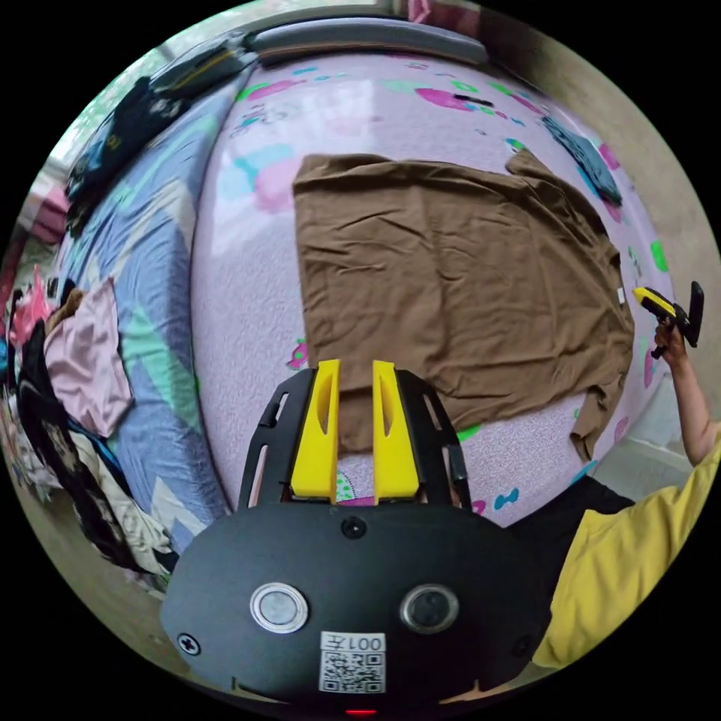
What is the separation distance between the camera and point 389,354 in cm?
26.4

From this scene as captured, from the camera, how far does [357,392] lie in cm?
26.0
